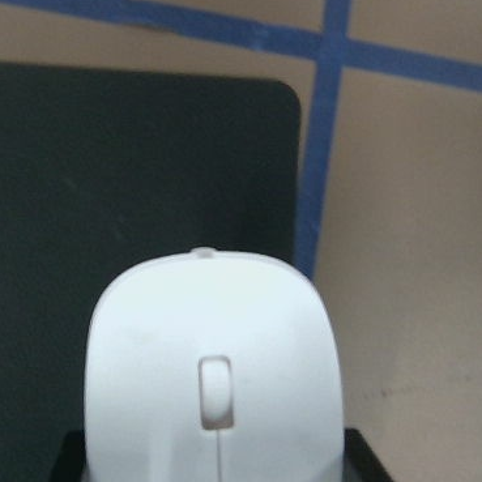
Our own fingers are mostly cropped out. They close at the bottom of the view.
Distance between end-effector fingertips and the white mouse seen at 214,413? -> Roughly 3.5 centimeters.
